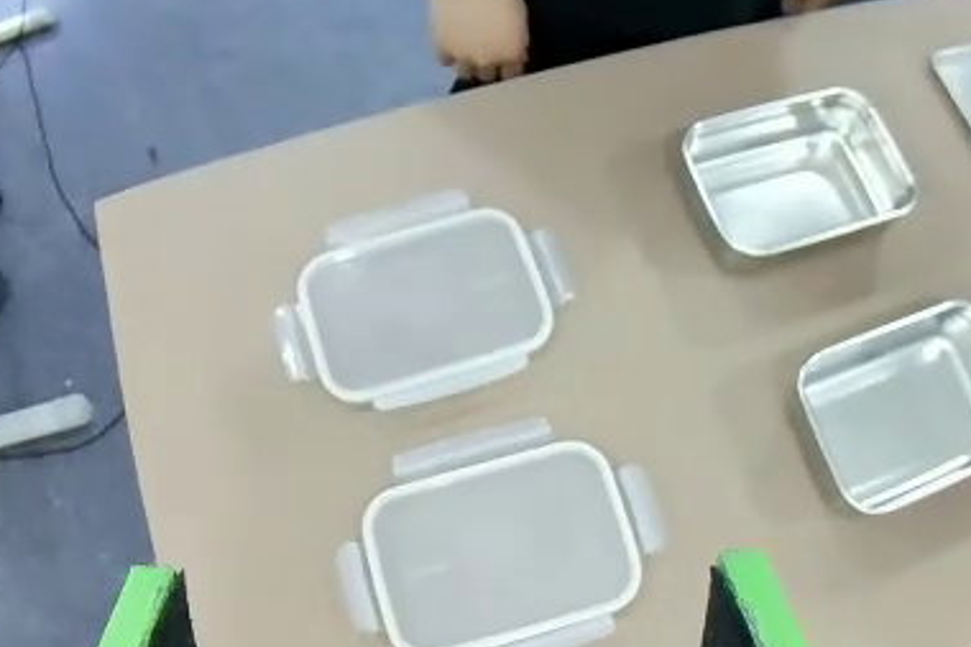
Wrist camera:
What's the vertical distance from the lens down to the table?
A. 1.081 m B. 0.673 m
B

